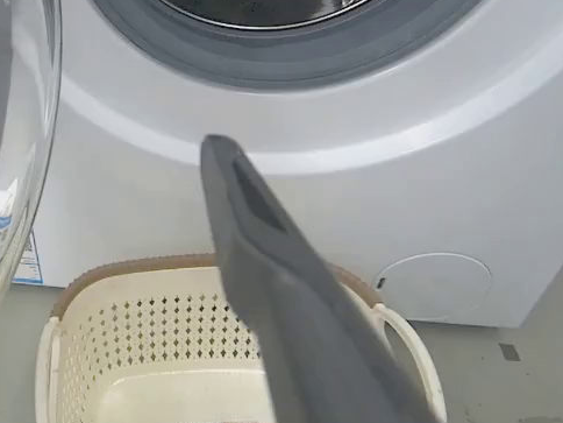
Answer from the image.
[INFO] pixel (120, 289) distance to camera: 0.549 metres
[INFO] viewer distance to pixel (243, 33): 0.537 metres
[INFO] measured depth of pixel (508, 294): 0.684 metres
